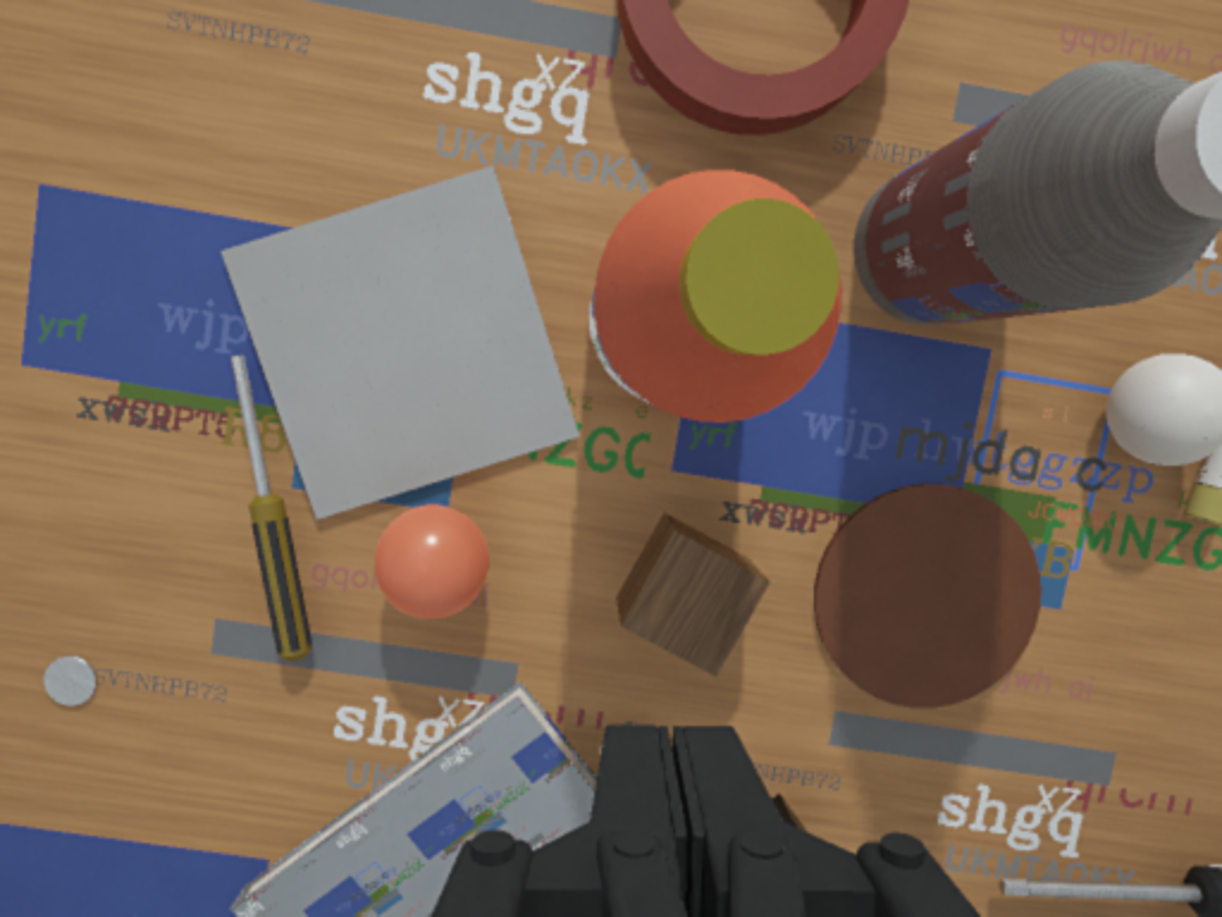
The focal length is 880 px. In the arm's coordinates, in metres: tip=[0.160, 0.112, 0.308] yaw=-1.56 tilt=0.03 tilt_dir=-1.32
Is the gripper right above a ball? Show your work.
Ball: pixel (430, 562)
Spot straight below the gripper: (612, 517)
Error right in the picture ≈ -0.067 m
Error up in the picture ≈ -0.009 m
Picture right, in the arm's axes = (cos(yaw), sin(yaw)) = (cos(-1.56), sin(-1.56)) = (0.011, -1.000)
Picture up, in the arm's axes = (-sin(yaw), cos(yaw)) = (1.000, 0.011)
Move = error right · picture right + error up · picture up = -0.067 · (0.011, -1.000) + (-0.009) · (1.000, 0.011) = (-0.010, 0.067) m
Goal = tip + move = (0.160, 0.112) + (-0.010, 0.067) = (0.150, 0.179) m
Distance to move = √((-0.010)² + 0.067²) = 0.068 m
Lined up (within 0.02 m)? 0.068 ≥ 0.02, so no
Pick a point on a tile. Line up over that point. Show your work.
Tile: pixel (402, 342)
Spot straight below the gripper: (612, 517)
Error right in the picture ≈ -0.083 m
Error up in the picture ≈ 0.069 m
Picture right, in the arm's axes = (cos(yaw), sin(yaw)) = (cos(-1.56), sin(-1.56)) = (0.011, -1.000)
Picture up, in the arm's axes = (-sin(yaw), cos(yaw)) = (1.000, 0.011)
Move = error right · picture right + error up · picture up = -0.083 · (0.011, -1.000) + 0.069 · (1.000, 0.011) = (0.068, 0.084) m
Goal = tip + move = (0.160, 0.112) + (0.068, 0.084) = (0.228, 0.196) m
Distance to move = √(0.068² + 0.084²) = 0.108 m
Lined up before moving (within 0.02 m)? 0.108 ≥ 0.02, so no
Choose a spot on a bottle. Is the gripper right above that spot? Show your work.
Bottle: pixel (726, 287)
Spot straight below the gripper: (612, 517)
Error right in the picture ≈ 0.014 m
Error up in the picture ≈ 0.077 m
Picture right, in the arm's axes = (cos(yaw), sin(yaw)) = (cos(-1.56), sin(-1.56)) = (0.011, -1.000)
Picture up, in the arm's axes = (-sin(yaw), cos(yaw)) = (1.000, 0.011)
Move = error right · picture right + error up · picture up = 0.014 · (0.011, -1.000) + 0.077 · (1.000, 0.011) = (0.077, -0.013) m
Goal = tip + move = (0.160, 0.112) + (0.077, -0.013) = (0.237, 0.099) m
Distance to move = √(0.077² + (-0.013)²) = 0.078 m
Lined up (within 0.02 m)? 0.078 ≥ 0.02, so no
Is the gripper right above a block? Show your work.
Block: pixel (690, 595)
Spot straight below the gripper: (612, 517)
Error right in the picture ≈ 0.027 m
Error up in the picture ≈ -0.021 m
Picture right, in the arm's axes = (cos(yaw), sin(yaw)) = (cos(-1.56), sin(-1.56)) = (0.011, -1.000)
Picture up, in the arm's axes = (-sin(yaw), cos(yaw)) = (1.000, 0.011)
Move = error right · picture right + error up · picture up = 0.027 · (0.011, -1.000) + (-0.021) · (1.000, 0.011) = (-0.021, -0.027) m
Goal = tip + move = (0.160, 0.112) + (-0.021, -0.027) = (0.139, 0.085) m
Distance to move = √((-0.021)² + (-0.027)²) = 0.034 m
Lined up (within 0.02 m)? 0.034 ≥ 0.02, so no
